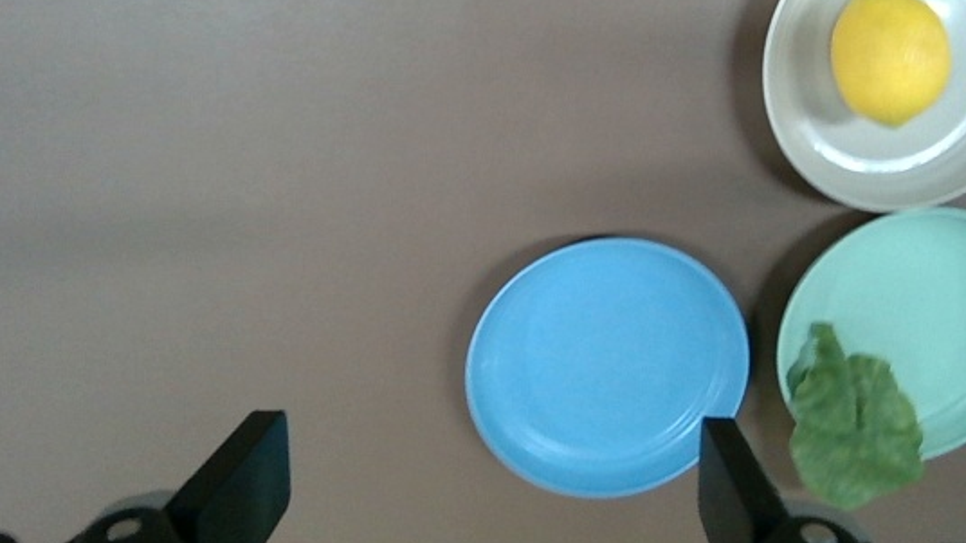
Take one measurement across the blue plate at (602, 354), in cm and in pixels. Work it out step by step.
True span: about 20.0 cm
Edge pixels: (519, 473), (693, 259)
Span in the image = sqrt((693 - 519)^2 + (473 - 259)^2) = 276 px
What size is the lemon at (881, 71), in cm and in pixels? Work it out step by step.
True span: about 7.3 cm
Edge pixels: (858, 114), (920, 0)
Span in the image = sqrt((920 - 858)^2 + (114 - 0)^2) = 130 px
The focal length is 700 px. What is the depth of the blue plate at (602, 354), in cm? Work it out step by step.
Distance from the camera = focal length * true span / span in the image = 700 * 20.0 / 276 = 50.7 cm
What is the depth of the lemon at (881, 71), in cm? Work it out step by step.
Distance from the camera = focal length * true span / span in the image = 700 * 7.3 / 130 = 39.3 cm
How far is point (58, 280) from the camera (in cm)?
46.5
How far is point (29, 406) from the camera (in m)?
0.485
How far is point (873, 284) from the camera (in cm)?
49.8
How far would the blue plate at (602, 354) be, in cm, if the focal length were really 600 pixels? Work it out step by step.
Distance from the camera = focal length * true span / span in the image = 600 * 20.0 / 276 = 43.5 cm
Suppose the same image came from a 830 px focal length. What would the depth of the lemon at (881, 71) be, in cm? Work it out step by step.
Distance from the camera = focal length * true span / span in the image = 830 * 7.3 / 130 = 46.6 cm
